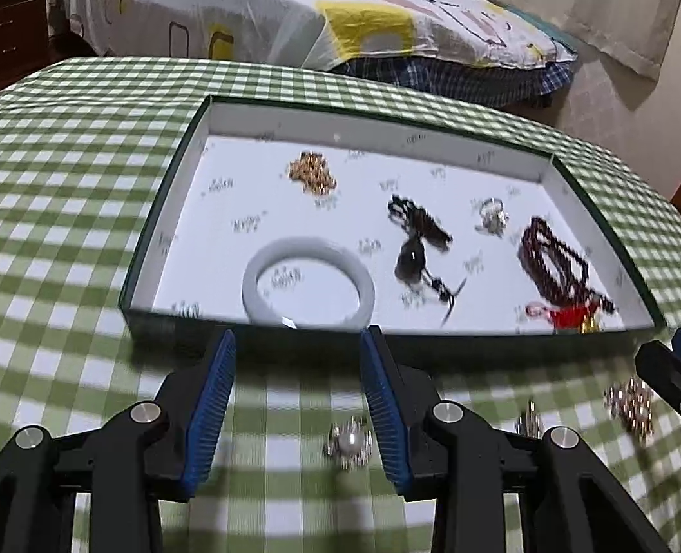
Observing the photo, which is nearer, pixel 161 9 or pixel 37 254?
pixel 37 254

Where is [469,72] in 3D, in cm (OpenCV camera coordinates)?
(31.7, -47.1, 81.8)

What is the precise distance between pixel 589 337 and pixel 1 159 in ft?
1.442

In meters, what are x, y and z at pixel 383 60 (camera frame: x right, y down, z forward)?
(0.078, -0.357, 0.592)

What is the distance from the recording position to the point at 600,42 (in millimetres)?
1173

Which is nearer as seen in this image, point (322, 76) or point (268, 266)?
point (268, 266)

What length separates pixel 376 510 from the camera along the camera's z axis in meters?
0.145

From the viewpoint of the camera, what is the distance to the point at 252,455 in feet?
0.493

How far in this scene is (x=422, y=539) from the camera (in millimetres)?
139

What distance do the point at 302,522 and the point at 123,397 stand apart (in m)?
0.093

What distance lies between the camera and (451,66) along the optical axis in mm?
754

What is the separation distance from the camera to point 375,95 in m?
0.466

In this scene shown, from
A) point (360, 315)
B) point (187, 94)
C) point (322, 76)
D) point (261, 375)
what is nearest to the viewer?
point (261, 375)

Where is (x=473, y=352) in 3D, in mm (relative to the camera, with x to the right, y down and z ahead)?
(65, 37, 183)

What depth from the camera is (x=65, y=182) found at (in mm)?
229

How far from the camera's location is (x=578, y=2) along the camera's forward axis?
1101 millimetres

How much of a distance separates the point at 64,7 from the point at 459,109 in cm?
209.9

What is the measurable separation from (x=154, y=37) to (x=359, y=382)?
3.187ft

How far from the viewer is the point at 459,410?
3.20 inches

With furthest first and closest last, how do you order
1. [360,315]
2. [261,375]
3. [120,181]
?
[120,181] > [360,315] > [261,375]

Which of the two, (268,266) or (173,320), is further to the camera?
(268,266)

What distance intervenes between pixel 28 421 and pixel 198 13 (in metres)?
0.774

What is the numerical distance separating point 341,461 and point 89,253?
17.5 cm
